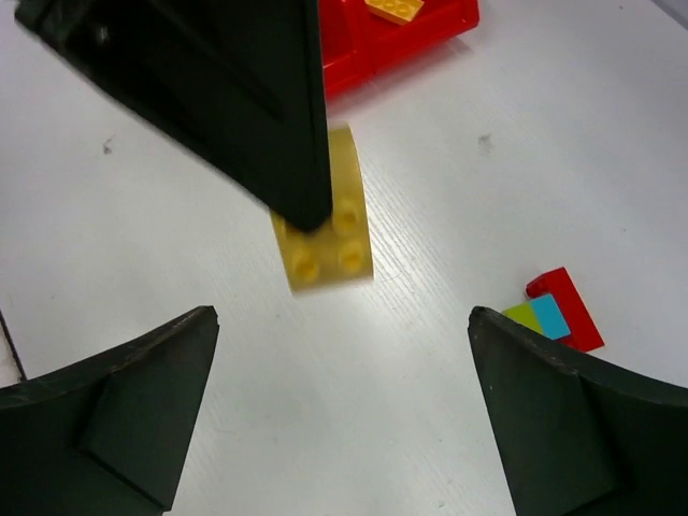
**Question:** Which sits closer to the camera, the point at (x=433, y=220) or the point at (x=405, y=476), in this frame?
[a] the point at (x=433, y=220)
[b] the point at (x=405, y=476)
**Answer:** b

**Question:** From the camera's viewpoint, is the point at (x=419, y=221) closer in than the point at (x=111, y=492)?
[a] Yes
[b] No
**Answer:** b

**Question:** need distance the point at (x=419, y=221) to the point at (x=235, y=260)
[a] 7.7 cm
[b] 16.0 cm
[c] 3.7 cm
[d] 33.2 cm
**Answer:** b

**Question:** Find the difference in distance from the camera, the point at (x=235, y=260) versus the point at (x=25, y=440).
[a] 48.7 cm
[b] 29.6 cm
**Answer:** b

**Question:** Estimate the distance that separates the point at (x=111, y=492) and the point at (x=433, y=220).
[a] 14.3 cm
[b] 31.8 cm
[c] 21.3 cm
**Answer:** b

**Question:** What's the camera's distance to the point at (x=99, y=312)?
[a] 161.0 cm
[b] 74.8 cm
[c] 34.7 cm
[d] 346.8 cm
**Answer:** c

